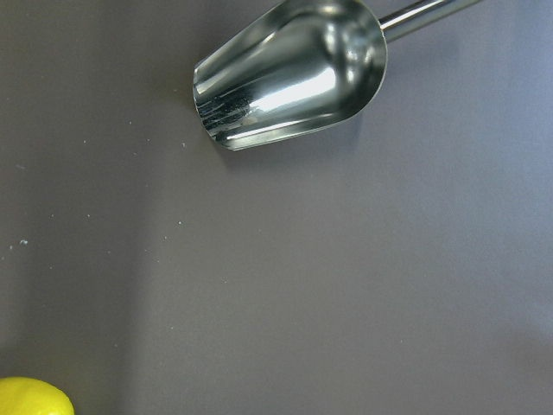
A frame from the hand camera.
Between the spot at (212, 262) and the metal scoop at pixel (289, 73), what's the distance, in centimetres?
=> Roughly 15.9 centimetres in a straight line.
is the camera less than 14 centimetres away from the spot at (411, 113)
(Y/N)
=> N
Need depth of the spot at (334, 94) from the camera. (Unit: centimetres)
=> 30.2 centimetres.
In three-dimensional space, how far apart are the spot at (334, 94) and the spot at (411, 113), in centimetres?
=> It's about 8.1 centimetres.
Give me the depth of the metal scoop at pixel (289, 73). (Unit: centimetres)
=> Somewhere near 29.8 centimetres.
Where along the depth axis is the spot at (531, 36), counting from the camera, in centimetres?
=> Depth: 35.0 centimetres.
Quick one: depth of the spot at (212, 262), in centimetres?
=> Roughly 32.6 centimetres.
